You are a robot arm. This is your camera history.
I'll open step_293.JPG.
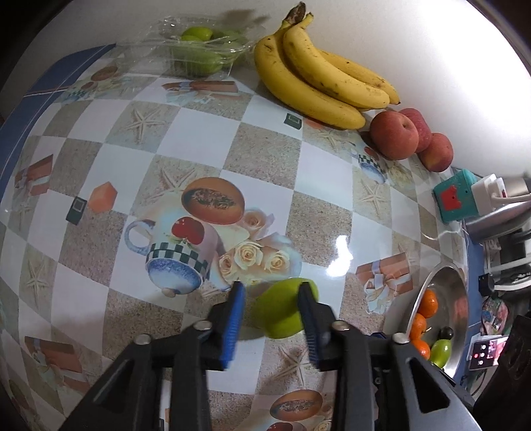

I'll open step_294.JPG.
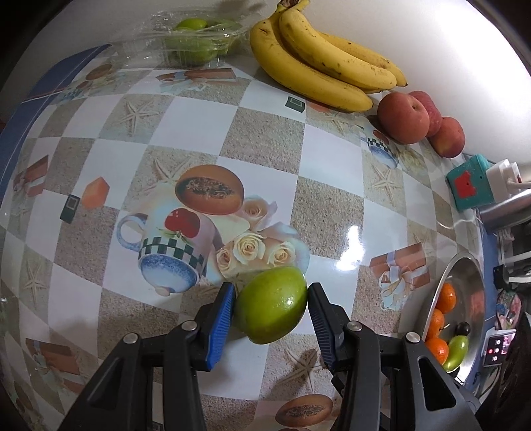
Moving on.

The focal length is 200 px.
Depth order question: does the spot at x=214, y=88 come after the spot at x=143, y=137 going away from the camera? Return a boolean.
True
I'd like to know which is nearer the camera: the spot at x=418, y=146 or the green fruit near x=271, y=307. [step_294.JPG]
The green fruit near x=271, y=307
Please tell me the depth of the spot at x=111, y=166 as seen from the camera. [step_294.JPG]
13.1 cm
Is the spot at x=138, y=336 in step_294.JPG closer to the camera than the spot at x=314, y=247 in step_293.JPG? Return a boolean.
True
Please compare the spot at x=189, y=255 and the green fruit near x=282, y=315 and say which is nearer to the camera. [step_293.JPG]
The green fruit near x=282, y=315
